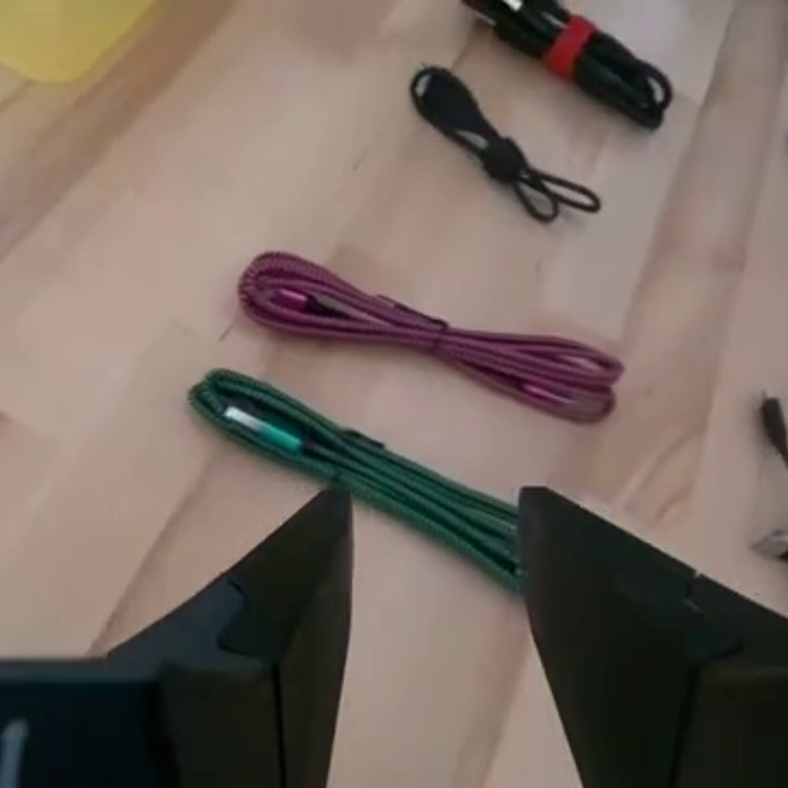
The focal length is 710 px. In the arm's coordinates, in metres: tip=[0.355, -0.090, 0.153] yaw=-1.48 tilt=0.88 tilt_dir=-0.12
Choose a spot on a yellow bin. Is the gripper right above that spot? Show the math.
Yellow bin: at (47, 36)
Going straight down, the gripper lands at: (293, 672)
Error right in the image ≈ -0.134 m
Error up in the image ≈ 0.270 m
Image right, in the arm's axes = (cos(yaw), sin(yaw)) = (cos(-1.48), sin(-1.48)) = (0.091, -0.996)
Image up, in the arm's axes = (-sin(yaw), cos(yaw)) = (0.996, 0.091)
Move = error right * image right + error up * image up = -0.134 * (0.091, -0.996) + 0.270 * (0.996, 0.091) = (0.257, 0.158) m
Goal = tip + move = (0.355, -0.090) + (0.257, 0.158) = (0.612, 0.068) m
Length of the move = sqrt(0.257^2 + 0.158^2) = 0.302 m
Lined up (within 0.02 m)? 0.302 >= 0.02, so no
